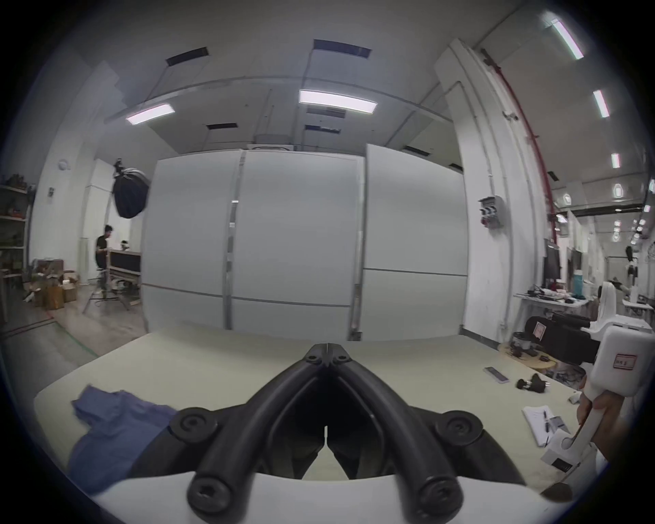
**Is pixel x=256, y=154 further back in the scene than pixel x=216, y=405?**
Yes

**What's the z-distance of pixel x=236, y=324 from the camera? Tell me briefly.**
Close to 4.5 feet.

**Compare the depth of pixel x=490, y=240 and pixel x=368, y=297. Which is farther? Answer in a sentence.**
The farther one is pixel x=490, y=240.

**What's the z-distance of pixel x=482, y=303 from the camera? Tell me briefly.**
About 6.4 feet.

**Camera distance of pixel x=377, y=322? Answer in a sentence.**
The depth is 4.9 feet.

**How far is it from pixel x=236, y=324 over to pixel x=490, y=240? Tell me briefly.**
approx 9.7 feet

